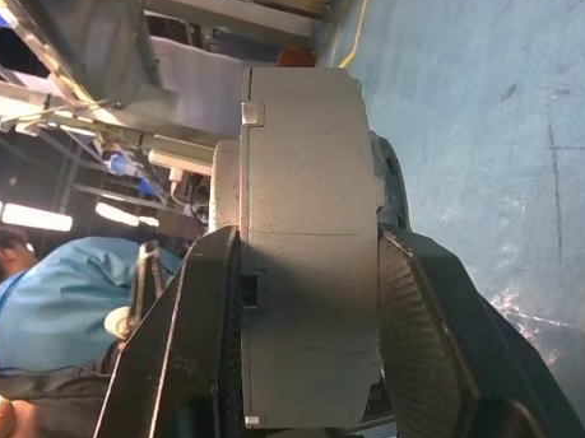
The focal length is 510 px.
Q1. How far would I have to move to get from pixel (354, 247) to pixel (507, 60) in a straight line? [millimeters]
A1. Approx. 223 mm.

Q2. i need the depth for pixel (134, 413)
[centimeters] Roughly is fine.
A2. Approx. 6 cm.

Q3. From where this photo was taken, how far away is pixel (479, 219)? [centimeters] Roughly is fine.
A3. Approx. 26 cm.

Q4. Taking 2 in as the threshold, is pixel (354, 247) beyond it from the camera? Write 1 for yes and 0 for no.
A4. 1

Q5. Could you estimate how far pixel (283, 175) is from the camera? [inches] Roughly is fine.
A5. Approx. 4 in.

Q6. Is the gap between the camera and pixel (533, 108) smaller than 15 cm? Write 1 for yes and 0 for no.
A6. 0

